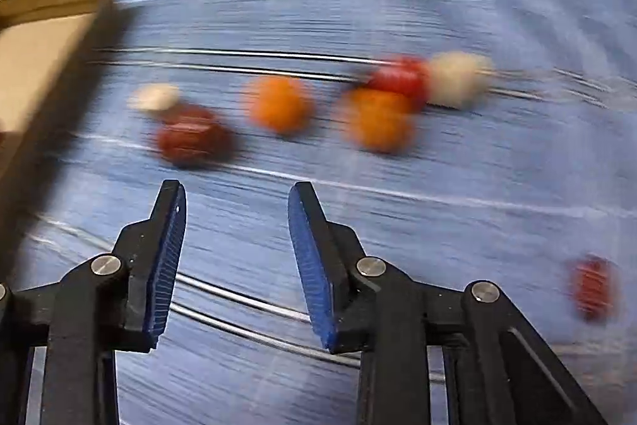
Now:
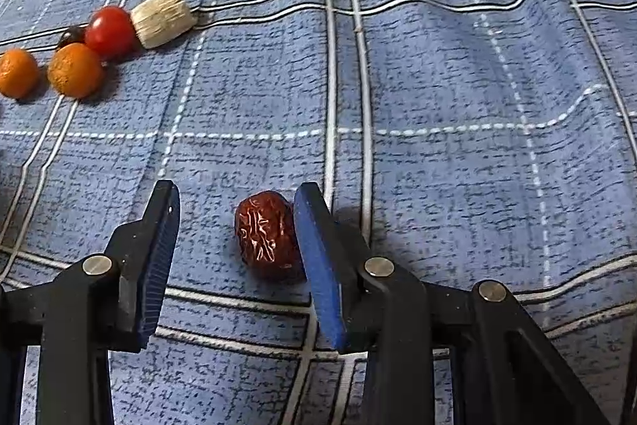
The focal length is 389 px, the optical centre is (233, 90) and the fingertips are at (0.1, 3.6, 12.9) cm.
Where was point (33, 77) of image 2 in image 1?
[299, 113]
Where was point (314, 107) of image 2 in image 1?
[596, 191]
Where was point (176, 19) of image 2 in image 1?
[477, 83]
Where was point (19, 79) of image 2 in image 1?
[294, 115]
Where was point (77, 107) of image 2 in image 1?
[371, 158]
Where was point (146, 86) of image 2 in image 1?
[447, 148]
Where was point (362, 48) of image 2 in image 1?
[617, 141]
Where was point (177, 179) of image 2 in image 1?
[498, 247]
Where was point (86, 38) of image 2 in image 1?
[386, 83]
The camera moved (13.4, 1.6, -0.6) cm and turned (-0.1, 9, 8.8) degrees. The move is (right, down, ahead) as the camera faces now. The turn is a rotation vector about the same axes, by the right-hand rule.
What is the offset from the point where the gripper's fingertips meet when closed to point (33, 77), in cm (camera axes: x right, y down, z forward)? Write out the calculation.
Same point in image 1: (299, 113)
Lens distortion: too large to triangulate
Depth by eye ≈ 22.1 cm
Right of the camera ≈ -12.6 cm
Down from the camera ≈ -0.8 cm
From the fingertips = (right, down, depth) - fingertips = (-12.6, -0.8, 22.1) - (0.1, 3.6, 12.9) = (-12.7, -4.4, 9.2) cm
Between the fingers? no
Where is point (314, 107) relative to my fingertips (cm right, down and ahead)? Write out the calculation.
Same point in image 1: (596, 191)
Lens distortion: too large to triangulate
Depth by eye ≈ 16.2 cm
Right of the camera = (x - centre x) × depth / focal length = (314 - 233) × 16.2 / 389 = 3.4 cm
Down from the camera = (y - centre y) × depth / focal length = (107 - 90) × 16.2 / 389 = 0.7 cm
From the fingertips = (right, down, depth) - fingertips = (3.4, 0.7, 16.2) - (0.1, 3.6, 12.9) = (3.3, -2.9, 3.3) cm
Between the fingers? no
